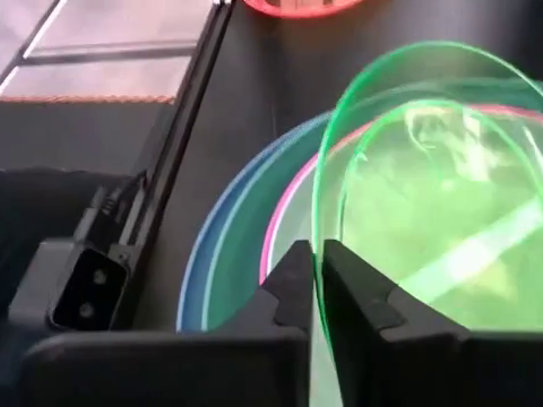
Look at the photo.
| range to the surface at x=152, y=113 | 160.2 cm |
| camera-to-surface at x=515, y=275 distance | 13.0 cm |
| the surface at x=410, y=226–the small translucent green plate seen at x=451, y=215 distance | 1.7 cm |
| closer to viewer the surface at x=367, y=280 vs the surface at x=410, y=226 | the surface at x=367, y=280 |
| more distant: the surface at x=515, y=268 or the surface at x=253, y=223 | the surface at x=253, y=223 |
